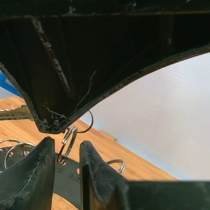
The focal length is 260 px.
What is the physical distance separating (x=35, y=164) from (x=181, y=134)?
2.110 feet

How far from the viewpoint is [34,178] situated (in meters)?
0.087

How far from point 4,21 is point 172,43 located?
0.054 m

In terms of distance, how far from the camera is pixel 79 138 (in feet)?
2.320

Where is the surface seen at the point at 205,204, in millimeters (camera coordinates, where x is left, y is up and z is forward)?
(-12, -12, 34)

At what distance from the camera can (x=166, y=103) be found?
2.321 feet

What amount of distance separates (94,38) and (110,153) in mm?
624

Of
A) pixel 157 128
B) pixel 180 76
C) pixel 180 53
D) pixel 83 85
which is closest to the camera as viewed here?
pixel 180 53

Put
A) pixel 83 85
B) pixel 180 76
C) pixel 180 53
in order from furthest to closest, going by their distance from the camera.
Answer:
pixel 180 76 > pixel 83 85 > pixel 180 53

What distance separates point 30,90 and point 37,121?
0.022 meters

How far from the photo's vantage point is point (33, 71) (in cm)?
10.5

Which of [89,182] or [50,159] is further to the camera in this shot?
[50,159]

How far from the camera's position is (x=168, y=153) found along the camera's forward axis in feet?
2.375

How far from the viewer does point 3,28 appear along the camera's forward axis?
0.087m

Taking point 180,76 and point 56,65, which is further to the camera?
point 180,76

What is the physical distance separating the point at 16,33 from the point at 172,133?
66.1 centimetres

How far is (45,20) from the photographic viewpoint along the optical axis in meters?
0.081

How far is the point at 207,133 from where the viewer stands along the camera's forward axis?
2.207 feet

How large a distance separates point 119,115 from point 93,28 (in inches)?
27.13

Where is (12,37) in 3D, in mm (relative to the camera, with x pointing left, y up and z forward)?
(33, 24, 91)

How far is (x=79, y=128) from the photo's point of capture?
0.758 metres

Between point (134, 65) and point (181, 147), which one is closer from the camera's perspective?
point (134, 65)

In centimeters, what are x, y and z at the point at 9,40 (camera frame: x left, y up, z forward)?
(3.4, 2.3, 9.2)
